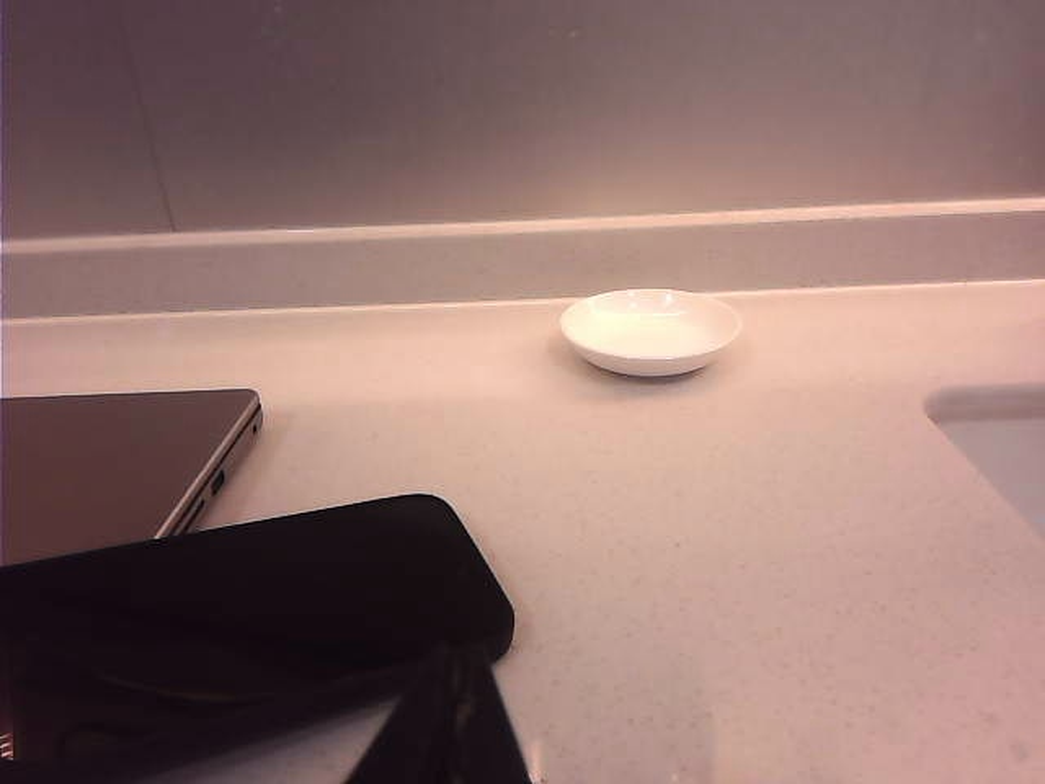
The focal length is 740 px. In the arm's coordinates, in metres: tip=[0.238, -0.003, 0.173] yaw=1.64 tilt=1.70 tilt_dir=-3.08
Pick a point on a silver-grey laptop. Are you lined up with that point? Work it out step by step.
Silver-grey laptop: pixel (103, 469)
Going straight down, the gripper lands: below the image
Gap right in the image: about -0.174 m
Gap up in the image: about 0.192 m
Image right, in the arm's axes = (cos(yaw), sin(yaw)) = (cos(1.64), sin(1.64)) = (-0.069, 0.998)
Image up, in the arm's axes = (-sin(yaw), cos(yaw)) = (-0.998, -0.069)
Move = gap right * image right + gap up * image up = -0.174 * (-0.069, 0.998) + 0.192 * (-0.998, -0.069) = (-0.180, -0.187) m
New position = tip + move = (0.238, -0.003) + (-0.180, -0.187) = (0.058, -0.190) m
Length of the move = sqrt((-0.180)^2 + (-0.187)^2) = 0.260 m
Lined up (within 0.02 m)? 0.260 >= 0.02, so no
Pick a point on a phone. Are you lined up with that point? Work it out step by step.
Phone: pixel (154, 654)
Going straight down, the gripper lands: below the image
Gap right in the image: about -0.105 m
Gap up in the image: about 0.091 m
Image right, in the arm's axes = (cos(yaw), sin(yaw)) = (cos(1.64), sin(1.64)) = (-0.069, 0.998)
Image up, in the arm's axes = (-sin(yaw), cos(yaw)) = (-0.998, -0.069)
Move = gap right * image right + gap up * image up = -0.105 * (-0.069, 0.998) + 0.091 * (-0.998, -0.069) = (-0.084, -0.111) m
New position = tip + move = (0.238, -0.003) + (-0.084, -0.111) = (0.154, -0.114) m
Length of the move = sqrt((-0.084)^2 + (-0.111)^2) = 0.139 m
Lined up (within 0.02 m)? 0.139 >= 0.02, so no
